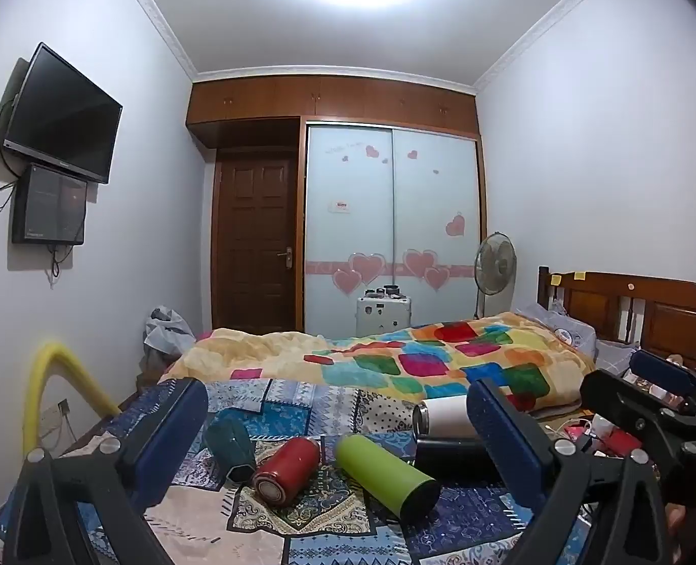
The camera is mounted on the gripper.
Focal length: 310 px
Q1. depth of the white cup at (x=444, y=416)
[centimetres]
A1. 46.3 centimeters

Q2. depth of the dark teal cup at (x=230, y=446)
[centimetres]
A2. 37.8 centimeters

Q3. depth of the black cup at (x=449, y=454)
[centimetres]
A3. 37.2 centimeters

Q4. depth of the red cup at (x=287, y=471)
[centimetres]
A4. 33.5 centimeters

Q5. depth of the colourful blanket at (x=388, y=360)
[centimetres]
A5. 98.8 centimeters

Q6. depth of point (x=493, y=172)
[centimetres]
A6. 222.5 centimeters

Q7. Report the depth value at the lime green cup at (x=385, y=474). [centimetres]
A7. 32.6 centimeters

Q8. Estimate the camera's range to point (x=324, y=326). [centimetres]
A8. 235.9 centimeters

